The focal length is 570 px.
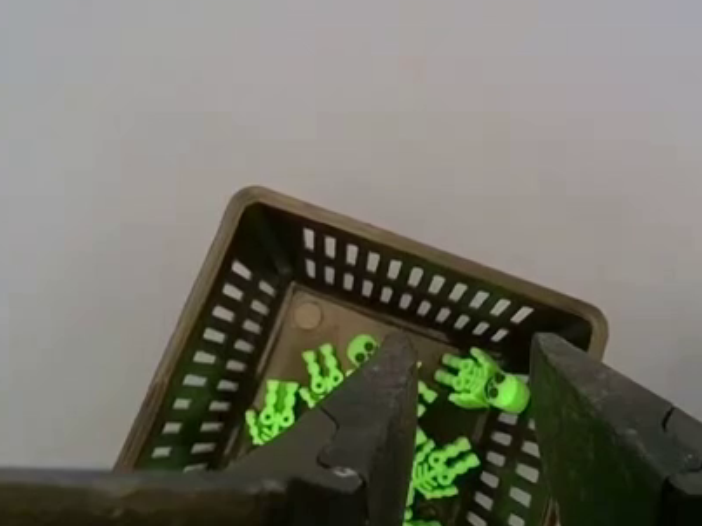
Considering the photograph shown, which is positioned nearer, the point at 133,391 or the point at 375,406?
the point at 375,406

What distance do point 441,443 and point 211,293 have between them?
95 mm

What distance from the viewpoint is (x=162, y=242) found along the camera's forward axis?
0.698 ft

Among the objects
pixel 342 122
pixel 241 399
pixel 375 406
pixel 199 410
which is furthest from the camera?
pixel 342 122

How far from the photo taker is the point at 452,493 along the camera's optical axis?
181 millimetres

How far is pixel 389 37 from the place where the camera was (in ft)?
0.75

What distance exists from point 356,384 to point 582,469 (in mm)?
33

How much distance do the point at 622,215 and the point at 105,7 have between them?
221 mm

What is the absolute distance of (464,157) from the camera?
218mm

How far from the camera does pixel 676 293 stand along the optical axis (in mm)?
206

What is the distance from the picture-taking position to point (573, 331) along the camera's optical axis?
0.16 metres

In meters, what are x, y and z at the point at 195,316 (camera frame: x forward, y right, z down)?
(0.153, -0.040, 0.014)

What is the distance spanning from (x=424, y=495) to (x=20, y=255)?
0.17 m

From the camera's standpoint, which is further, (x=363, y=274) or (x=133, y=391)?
(x=133, y=391)

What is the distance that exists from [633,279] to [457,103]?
9.8cm

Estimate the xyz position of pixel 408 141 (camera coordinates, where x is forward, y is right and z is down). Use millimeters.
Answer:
(220, 23, -47)

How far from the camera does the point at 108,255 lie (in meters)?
0.21

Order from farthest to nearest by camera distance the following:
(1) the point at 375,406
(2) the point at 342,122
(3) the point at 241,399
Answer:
(2) the point at 342,122 → (3) the point at 241,399 → (1) the point at 375,406

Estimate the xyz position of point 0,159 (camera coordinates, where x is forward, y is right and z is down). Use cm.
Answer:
(22.0, -12.9, -3.8)

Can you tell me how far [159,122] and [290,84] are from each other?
0.170ft

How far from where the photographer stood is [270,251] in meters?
0.18

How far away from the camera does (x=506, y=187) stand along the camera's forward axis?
0.22 meters
